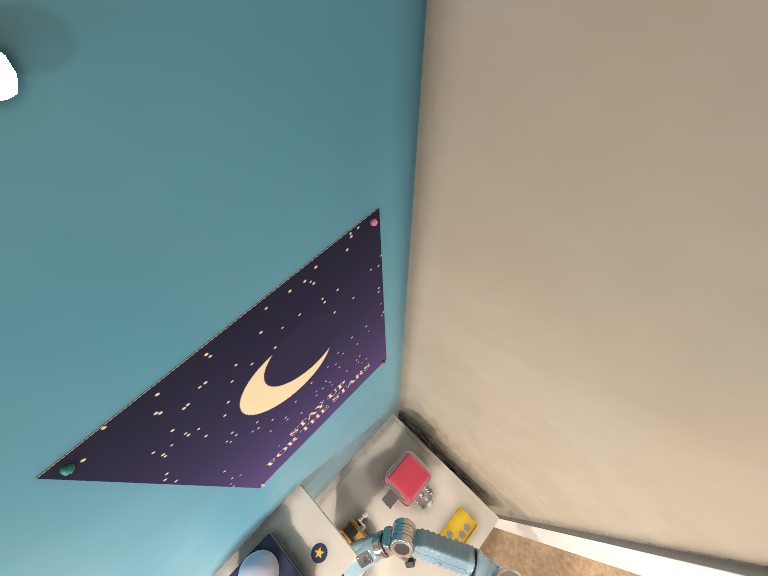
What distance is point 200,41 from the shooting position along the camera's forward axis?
6.72 inches

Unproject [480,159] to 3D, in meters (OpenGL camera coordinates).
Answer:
(0.088, 0.117, -0.320)

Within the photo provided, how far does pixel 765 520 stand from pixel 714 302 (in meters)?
0.295

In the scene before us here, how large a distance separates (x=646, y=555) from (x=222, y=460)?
27.85 inches

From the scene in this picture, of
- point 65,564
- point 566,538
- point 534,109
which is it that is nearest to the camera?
point 534,109

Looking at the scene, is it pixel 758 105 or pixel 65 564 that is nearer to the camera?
pixel 758 105

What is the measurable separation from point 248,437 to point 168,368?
25.2cm

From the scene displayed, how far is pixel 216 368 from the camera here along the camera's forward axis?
34.2 centimetres

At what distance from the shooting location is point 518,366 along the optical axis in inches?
20.49

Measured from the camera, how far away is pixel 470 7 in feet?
0.792

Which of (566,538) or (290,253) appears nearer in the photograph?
(290,253)

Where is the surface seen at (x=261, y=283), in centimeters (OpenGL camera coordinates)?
(-11.0, 0.4, -31.6)

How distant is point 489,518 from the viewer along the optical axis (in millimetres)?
1249

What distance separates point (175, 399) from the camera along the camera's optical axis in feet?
1.061

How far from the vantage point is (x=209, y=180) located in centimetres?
21.8

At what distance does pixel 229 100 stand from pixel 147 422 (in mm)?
281

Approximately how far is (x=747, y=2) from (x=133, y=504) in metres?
0.608

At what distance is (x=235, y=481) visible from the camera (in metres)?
0.568

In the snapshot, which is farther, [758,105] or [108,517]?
[108,517]

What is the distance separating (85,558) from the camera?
37.7 centimetres

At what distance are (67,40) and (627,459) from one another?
0.649 metres

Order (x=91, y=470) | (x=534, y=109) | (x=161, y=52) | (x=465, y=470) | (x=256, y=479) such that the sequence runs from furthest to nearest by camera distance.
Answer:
(x=465, y=470) → (x=256, y=479) → (x=91, y=470) → (x=534, y=109) → (x=161, y=52)

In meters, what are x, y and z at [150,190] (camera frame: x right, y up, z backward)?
(-0.129, 0.054, -0.196)
